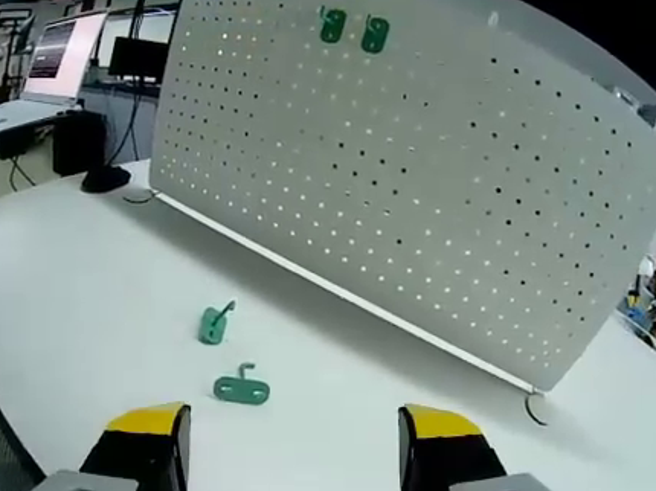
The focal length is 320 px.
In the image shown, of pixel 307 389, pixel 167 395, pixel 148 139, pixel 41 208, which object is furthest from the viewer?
pixel 148 139

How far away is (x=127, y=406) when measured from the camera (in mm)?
187

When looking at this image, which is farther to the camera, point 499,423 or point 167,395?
point 499,423

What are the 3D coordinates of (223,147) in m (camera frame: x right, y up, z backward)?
(-0.142, 0.138, -0.417)

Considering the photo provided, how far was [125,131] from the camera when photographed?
1966 millimetres

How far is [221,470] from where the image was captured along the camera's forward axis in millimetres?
175

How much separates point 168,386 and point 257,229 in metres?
0.259

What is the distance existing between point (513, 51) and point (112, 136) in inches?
103.51

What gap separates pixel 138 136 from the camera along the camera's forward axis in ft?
6.732

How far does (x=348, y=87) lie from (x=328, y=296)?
0.836 ft

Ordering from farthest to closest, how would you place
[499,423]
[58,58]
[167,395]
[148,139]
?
[148,139] > [58,58] > [499,423] > [167,395]

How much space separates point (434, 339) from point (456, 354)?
0.038m

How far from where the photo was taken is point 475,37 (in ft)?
0.854

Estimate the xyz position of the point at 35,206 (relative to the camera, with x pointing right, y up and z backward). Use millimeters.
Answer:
(-455, 68, -350)

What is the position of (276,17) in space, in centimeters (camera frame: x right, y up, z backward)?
(-5.4, 28.7, -32.8)

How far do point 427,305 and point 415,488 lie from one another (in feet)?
1.070

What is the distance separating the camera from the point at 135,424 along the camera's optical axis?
0.235 ft

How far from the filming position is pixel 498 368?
1.191 feet

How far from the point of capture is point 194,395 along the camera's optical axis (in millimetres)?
222

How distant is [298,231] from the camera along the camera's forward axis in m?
0.414

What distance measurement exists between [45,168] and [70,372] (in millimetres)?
3045

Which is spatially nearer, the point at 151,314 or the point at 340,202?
the point at 151,314

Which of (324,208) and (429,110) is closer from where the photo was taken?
(429,110)
